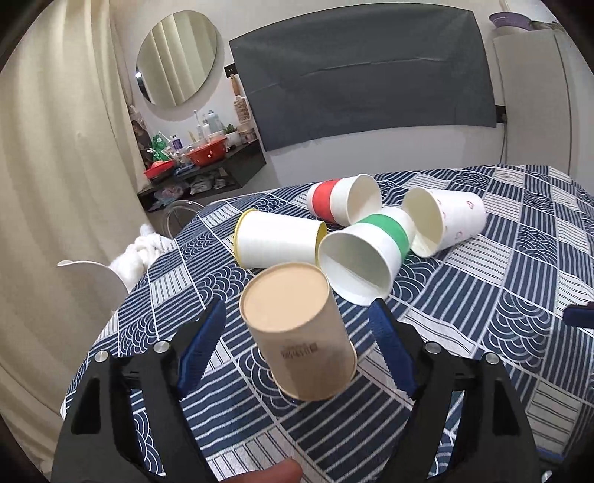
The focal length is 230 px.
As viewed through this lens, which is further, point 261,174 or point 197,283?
point 261,174

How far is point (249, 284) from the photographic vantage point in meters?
0.130

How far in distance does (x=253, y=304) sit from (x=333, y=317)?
0.140 ft

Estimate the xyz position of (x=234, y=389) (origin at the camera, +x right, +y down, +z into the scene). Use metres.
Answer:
(-0.050, 0.121, 0.156)

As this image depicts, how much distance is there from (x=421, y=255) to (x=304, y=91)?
897 millimetres

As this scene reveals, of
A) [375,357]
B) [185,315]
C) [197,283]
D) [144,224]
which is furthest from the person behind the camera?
[144,224]

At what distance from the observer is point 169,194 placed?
3.203ft

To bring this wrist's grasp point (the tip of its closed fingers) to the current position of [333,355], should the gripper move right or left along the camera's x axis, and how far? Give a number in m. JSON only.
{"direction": "right", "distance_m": 0.022}

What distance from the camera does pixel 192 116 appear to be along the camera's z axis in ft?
3.155

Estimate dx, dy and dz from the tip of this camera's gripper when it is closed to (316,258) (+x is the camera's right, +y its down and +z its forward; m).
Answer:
(0.021, -0.019, 0.099)

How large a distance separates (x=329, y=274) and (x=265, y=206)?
0.875ft

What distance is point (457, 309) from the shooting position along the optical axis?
158 mm

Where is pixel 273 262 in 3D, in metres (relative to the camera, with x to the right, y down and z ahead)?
(-0.025, 0.022, 0.246)

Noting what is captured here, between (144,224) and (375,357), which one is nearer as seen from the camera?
(375,357)

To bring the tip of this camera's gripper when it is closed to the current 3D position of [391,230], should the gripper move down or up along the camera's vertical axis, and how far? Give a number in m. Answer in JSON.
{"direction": "up", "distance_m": 0.045}

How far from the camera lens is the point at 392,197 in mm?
337

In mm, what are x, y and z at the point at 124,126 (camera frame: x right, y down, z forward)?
(-941, -637, 871)

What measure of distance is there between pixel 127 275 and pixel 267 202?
0.621 m

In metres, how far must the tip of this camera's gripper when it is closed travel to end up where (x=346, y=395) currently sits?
0.082

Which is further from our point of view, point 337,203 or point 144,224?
point 144,224

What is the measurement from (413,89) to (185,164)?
1.119 metres

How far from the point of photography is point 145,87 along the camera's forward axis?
882mm

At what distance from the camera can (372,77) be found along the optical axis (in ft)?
2.345

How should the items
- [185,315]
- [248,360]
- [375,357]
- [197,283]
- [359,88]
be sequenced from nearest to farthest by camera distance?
1. [375,357]
2. [248,360]
3. [185,315]
4. [197,283]
5. [359,88]

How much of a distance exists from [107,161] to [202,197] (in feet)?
1.772

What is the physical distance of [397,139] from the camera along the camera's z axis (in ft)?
2.791

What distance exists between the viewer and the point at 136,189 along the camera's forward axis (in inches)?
39.08
